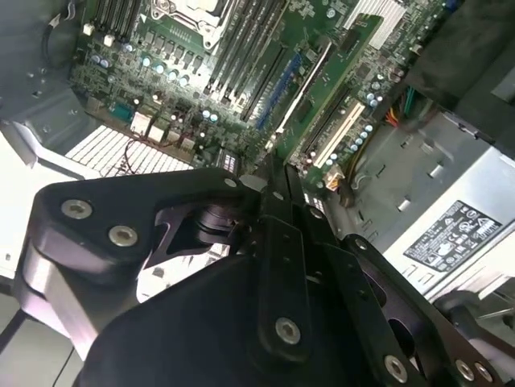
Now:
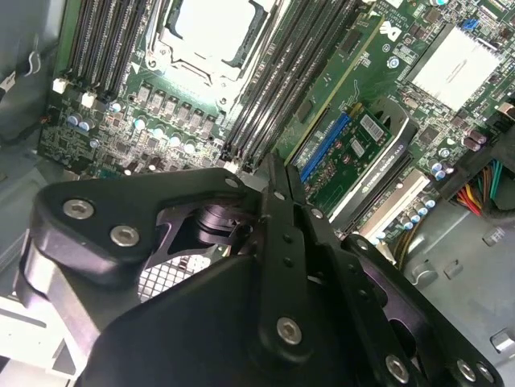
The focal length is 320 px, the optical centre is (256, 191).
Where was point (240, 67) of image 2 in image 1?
[219, 16]
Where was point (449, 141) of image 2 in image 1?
[379, 76]
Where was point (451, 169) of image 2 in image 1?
[381, 98]
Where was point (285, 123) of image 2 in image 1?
[253, 62]
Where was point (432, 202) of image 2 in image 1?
[370, 127]
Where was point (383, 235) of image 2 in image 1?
[335, 156]
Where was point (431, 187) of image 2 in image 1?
[368, 114]
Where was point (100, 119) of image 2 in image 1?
[116, 59]
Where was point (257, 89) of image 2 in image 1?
[233, 34]
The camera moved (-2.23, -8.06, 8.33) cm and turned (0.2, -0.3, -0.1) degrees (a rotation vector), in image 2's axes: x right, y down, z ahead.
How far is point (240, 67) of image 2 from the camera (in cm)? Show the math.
In image 1: (219, 16)
Lens distortion: small
Corrected for the turn = (219, 16) rotated by (-0.2, 0.3, 0.1) degrees = (221, 17)
Parallax in y = 17 - 67 = -50 px
Pixels from centre = 17 - 191 = -174 px
Depth = (focal length × move down - pixels from centre × move ahead) / parallax = (320 × (-8.06) - (-174) × 8.33) / (-50) = (-2579.2 - (-1449.42)) / (-50) = -1129.78 / (-50) = 22.6 cm
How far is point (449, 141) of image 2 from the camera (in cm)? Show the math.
In image 1: (379, 76)
Lens distortion: small
Corrected for the turn = (379, 76) rotated by (-0.2, 0.3, 0.1) degrees = (381, 77)
Parallax in x = 381 - 449 = -68 px
Pixels from centre = 381 - 256 = 125 px
Depth = (focal length × move right - pixels from centre × move ahead) / parallax = (320 × (-2.23) - 125 × 8.33) / (-68) = (-713.6 - 1041.25) / (-68) = -1754.85 / (-68) = 25.8 cm
